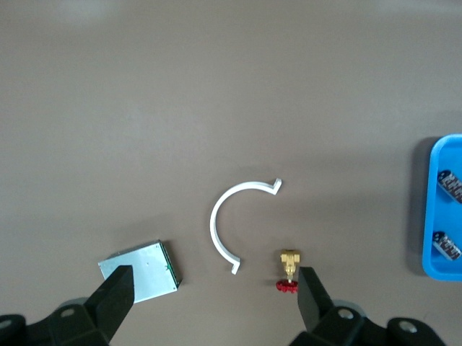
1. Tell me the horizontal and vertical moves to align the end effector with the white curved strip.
1.6 inches to the right / 0.6 inches up
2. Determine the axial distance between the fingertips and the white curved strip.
approximately 13.7 inches
